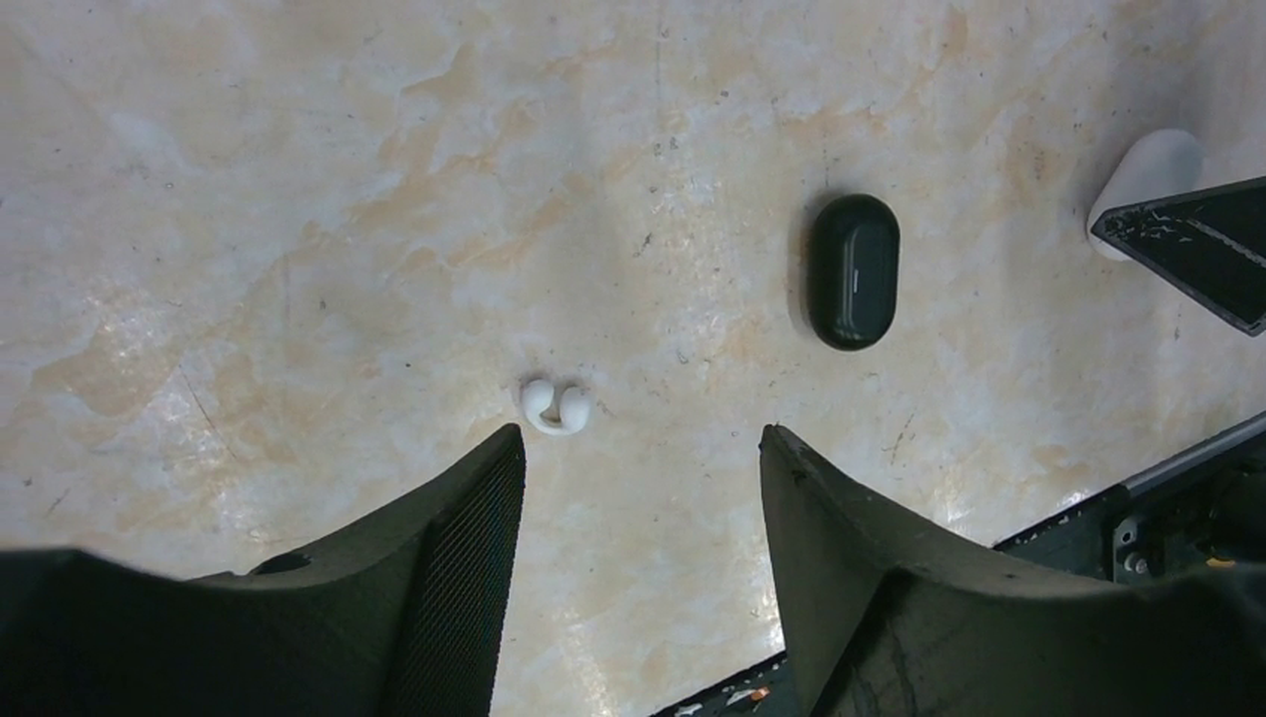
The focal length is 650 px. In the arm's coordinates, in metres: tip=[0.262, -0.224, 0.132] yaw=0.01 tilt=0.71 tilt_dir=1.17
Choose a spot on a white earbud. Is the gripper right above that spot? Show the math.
White earbud: pixel (538, 392)
Spot straight below the gripper: (548, 344)
Offset right in the image ≈ -0.006 m
Offset up in the image ≈ -0.017 m
Image right, in the arm's axes = (cos(yaw), sin(yaw)) = (cos(0.01), sin(0.01)) = (1.000, 0.010)
Image up, in the arm's axes = (-sin(yaw), cos(yaw)) = (-0.010, 1.000)
Move = offset right · image right + offset up · image up = -0.006 · (1.000, 0.010) + (-0.017) · (-0.010, 1.000) = (-0.006, -0.017) m
Target = tip + move = (0.262, -0.224) + (-0.006, -0.017) = (0.256, -0.241) m
Length of the move = √((-0.006)² + (-0.017)²) = 0.018 m
Lined up (within 0.02 m)? 0.018 < 0.02, so yes
